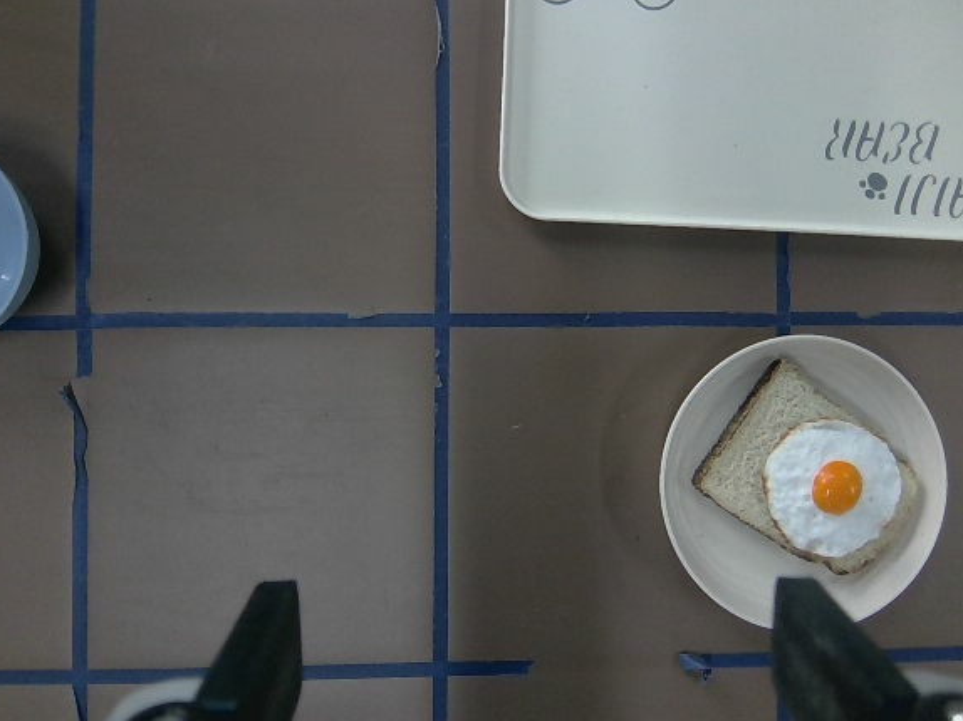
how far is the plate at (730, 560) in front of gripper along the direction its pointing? ~35.8 centimetres
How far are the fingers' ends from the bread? ~41.5 centimetres
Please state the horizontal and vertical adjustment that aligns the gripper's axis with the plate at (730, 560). Right by 16.3 centimetres and down by 14.7 centimetres
